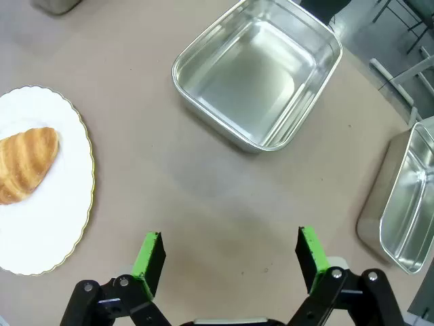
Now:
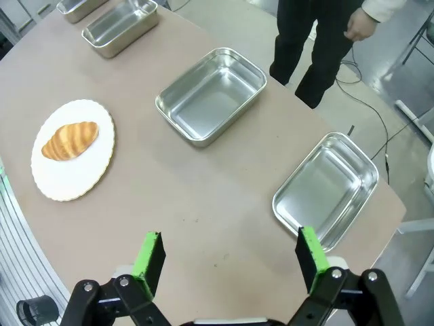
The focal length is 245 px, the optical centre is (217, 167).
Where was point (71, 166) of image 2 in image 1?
[24, 211]
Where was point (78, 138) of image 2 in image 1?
[26, 165]
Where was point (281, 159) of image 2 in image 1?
[358, 157]
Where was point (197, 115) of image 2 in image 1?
[234, 95]
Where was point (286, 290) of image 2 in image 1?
hidden
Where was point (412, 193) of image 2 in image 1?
hidden
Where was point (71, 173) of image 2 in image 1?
[29, 226]
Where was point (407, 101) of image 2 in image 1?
[381, 59]
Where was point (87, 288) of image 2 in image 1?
on the gripper
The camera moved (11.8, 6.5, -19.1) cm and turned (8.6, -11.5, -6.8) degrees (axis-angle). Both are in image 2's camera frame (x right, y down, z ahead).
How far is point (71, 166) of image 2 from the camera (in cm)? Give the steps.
In image 1: (24, 211)
Lens distortion: too large to triangulate
Estimated depth ≈ 43.6 cm
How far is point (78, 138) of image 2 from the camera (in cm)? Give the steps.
In image 1: (26, 165)
Lens distortion: too large to triangulate
Estimated depth ≈ 41.9 cm
